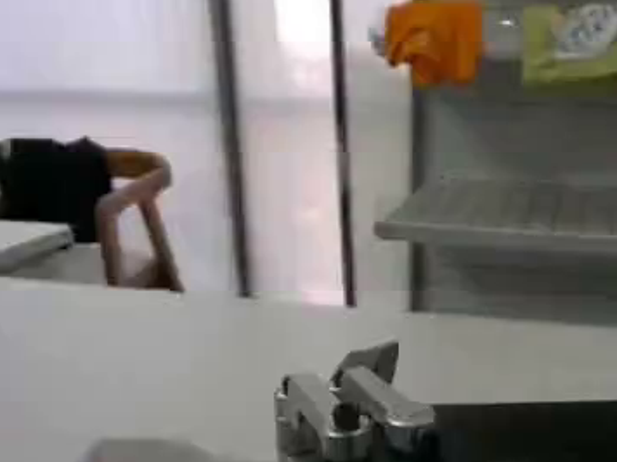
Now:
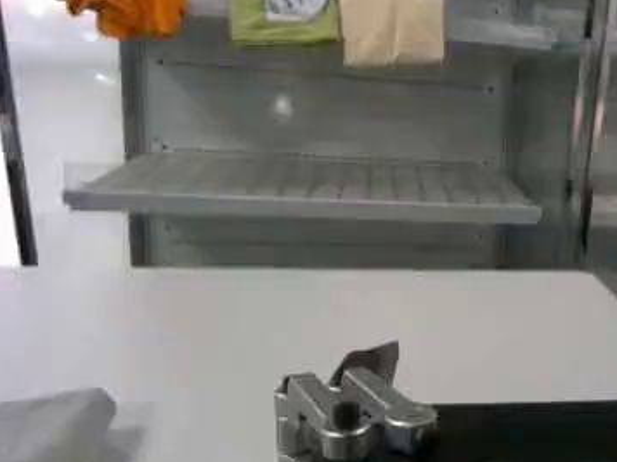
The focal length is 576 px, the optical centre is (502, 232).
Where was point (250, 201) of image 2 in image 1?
[530, 236]
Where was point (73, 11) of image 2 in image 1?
[393, 64]
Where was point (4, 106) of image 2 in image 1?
[342, 151]
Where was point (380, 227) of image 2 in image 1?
out of view
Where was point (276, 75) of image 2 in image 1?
[545, 108]
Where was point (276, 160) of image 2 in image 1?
[542, 191]
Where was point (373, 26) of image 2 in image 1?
out of view
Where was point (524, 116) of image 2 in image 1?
out of view
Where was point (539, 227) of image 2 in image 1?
out of view
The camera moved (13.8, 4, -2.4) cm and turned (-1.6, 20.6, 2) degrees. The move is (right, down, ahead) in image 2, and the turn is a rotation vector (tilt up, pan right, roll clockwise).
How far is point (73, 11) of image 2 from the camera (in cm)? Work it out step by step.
In image 1: (393, 64)
Lens distortion: too large to triangulate
Depth: about 95.0 cm
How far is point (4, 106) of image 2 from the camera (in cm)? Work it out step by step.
In image 1: (342, 151)
Lens distortion: too large to triangulate
Depth: about 87.6 cm
